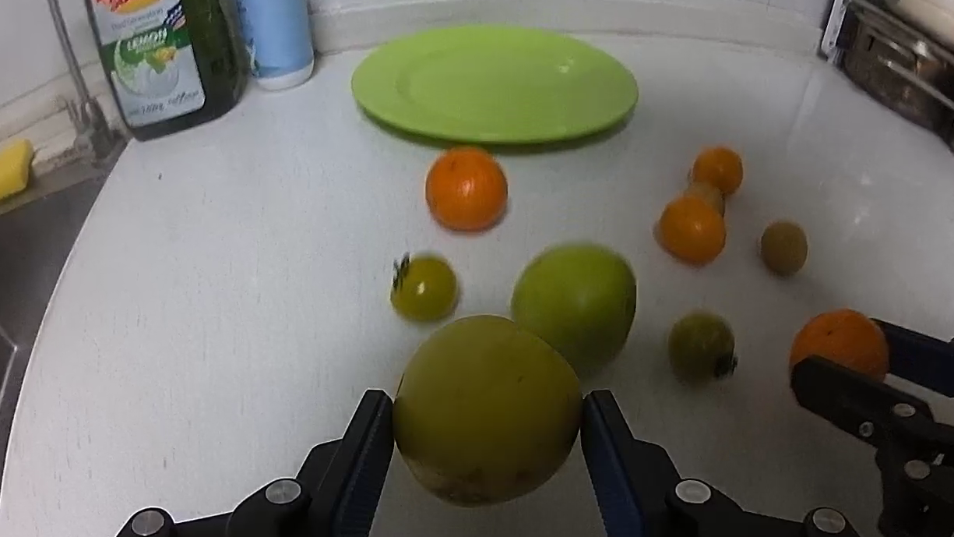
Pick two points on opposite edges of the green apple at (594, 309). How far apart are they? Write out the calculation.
True span ≈ 4.6 cm
Edges: (533, 258), (627, 338)
Span in pixels = √((627 − 533)² + (338 − 258)²) = 123 px
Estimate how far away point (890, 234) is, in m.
0.262
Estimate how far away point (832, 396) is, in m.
0.121
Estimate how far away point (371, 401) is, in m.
0.109
